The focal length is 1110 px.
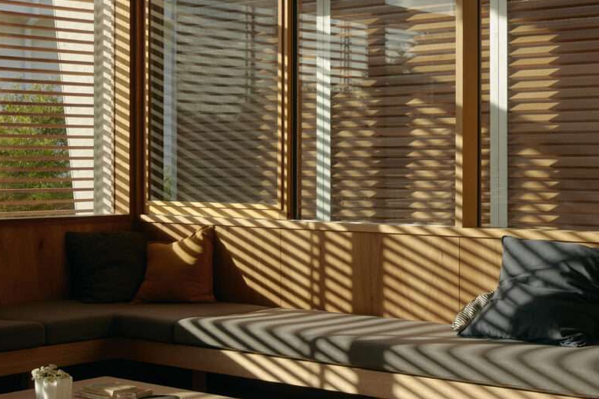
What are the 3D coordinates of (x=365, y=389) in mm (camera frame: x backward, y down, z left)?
(-4788, 812, -285)

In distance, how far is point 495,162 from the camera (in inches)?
206

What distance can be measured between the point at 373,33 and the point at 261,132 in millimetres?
890

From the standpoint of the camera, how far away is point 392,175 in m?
5.59

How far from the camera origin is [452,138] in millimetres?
5341

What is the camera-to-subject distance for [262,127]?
6.11 metres

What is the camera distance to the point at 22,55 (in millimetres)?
6199

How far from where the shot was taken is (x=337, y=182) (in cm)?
583

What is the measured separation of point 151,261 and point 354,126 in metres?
1.37

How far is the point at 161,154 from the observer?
658 centimetres

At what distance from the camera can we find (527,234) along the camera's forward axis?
5.02m

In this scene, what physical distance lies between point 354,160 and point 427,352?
1455 mm

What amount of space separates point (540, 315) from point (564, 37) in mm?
1300

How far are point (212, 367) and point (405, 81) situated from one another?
1.68 metres

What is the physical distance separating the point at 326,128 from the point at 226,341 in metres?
1.29

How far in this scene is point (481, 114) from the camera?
5.28 metres

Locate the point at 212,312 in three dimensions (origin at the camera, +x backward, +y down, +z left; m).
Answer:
(-5.67, 0.57, 0.44)

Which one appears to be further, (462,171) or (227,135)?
(227,135)

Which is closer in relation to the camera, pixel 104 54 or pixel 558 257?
pixel 558 257

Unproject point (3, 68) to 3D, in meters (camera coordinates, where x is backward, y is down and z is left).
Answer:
(-6.10, -0.71, 1.60)

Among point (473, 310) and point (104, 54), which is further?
point (104, 54)
